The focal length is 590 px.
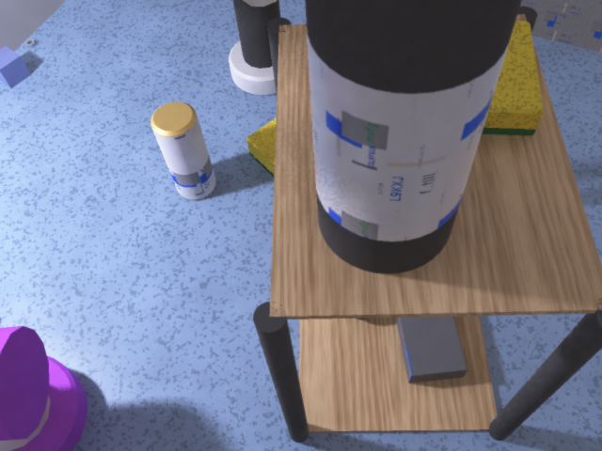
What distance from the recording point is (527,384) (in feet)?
1.554

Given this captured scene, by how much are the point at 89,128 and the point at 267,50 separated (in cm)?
28.1

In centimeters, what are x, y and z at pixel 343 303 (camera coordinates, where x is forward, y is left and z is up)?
(35.5, -2.6, -4.7)

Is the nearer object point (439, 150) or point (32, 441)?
point (439, 150)

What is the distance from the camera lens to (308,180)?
0.405 m

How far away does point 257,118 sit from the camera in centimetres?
84.2

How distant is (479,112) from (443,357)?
15.88 inches

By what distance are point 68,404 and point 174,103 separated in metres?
0.347

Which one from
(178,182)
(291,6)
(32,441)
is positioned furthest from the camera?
(291,6)

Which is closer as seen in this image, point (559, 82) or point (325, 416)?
point (325, 416)

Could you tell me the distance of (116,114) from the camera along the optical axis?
0.863 metres

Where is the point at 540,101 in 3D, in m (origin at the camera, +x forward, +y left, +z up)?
(0.398, -0.162, 0.084)

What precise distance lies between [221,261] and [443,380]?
0.960ft

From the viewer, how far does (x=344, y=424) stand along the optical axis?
60.4cm

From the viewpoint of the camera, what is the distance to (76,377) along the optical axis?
64.2 centimetres

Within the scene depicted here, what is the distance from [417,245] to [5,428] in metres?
0.377

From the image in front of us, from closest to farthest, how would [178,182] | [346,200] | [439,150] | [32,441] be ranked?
[439,150]
[346,200]
[32,441]
[178,182]

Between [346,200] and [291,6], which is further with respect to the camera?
[291,6]

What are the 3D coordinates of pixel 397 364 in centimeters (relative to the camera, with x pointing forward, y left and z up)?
(63.4, -10.4, -15.0)

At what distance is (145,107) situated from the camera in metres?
0.866

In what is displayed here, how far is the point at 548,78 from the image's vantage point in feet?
2.793

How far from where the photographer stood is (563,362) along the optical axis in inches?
15.82

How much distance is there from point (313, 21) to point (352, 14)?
28 millimetres
